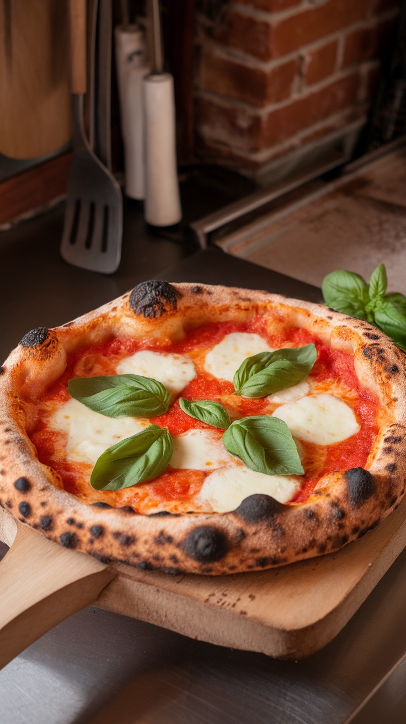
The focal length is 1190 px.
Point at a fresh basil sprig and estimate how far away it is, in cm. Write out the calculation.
Location: (122, 395)
Edge pixels: (68, 389), (170, 400)
Size in the image = √((170 - 68)² + (400 - 389)²) = 103 px
True size ≈ 7.5 cm
Depth = focal length · true size / size in the image = 1190 · 7.5 / 103 = 86.7 cm
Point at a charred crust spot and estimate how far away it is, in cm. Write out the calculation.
Location: (258, 508)
Edge pixels: (233, 511), (283, 505)
Size in the image = √((283 - 233)² + (511 - 505)²) = 50 px
True size ≈ 3.3 cm
Depth = focal length · true size / size in the image = 1190 · 3.3 / 50 = 78.5 cm
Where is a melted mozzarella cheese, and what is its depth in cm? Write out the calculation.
Location: (241, 487)
Edge pixels: (195, 496), (299, 482)
Size in the image = √((299 - 195)² + (496 - 482)²) = 105 px
True size ≈ 7.2 cm
Depth = focal length · true size / size in the image = 1190 · 7.2 / 105 = 81.6 cm
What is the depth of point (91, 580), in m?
0.762
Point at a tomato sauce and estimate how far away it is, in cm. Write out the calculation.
Location: (216, 391)
Edge pixels: (31, 434), (373, 397)
Size in the image = √((373 - 31)² + (434 - 397)²) = 344 px
True size ≈ 25.7 cm
Depth = focal length · true size / size in the image = 1190 · 25.7 / 344 = 88.9 cm
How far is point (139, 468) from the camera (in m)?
0.816
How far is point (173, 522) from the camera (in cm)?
76.6
